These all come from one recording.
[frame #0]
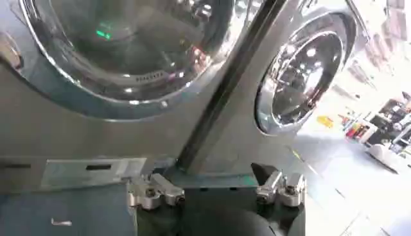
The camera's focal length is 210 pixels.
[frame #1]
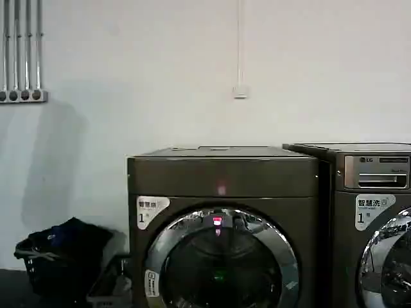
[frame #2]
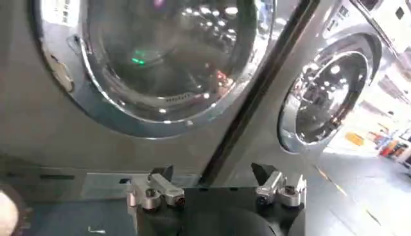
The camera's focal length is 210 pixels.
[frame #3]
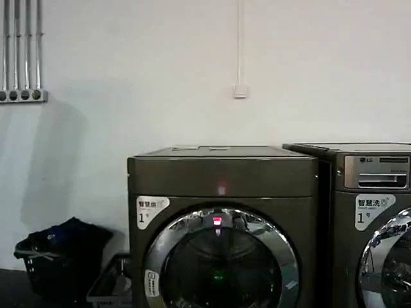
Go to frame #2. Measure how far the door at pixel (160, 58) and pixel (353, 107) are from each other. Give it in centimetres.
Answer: approx. 97.4 cm
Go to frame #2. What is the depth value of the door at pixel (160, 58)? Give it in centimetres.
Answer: approx. 54.7 cm
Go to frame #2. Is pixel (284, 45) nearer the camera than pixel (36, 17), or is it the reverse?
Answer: pixel (36, 17)
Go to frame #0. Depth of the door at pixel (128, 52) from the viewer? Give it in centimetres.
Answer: approx. 52.3 cm
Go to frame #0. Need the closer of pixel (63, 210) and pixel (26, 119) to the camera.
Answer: pixel (26, 119)
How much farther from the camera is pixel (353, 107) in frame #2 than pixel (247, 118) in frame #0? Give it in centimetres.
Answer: 13.8 cm
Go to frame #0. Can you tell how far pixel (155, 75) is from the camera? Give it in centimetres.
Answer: approx. 57.8 cm
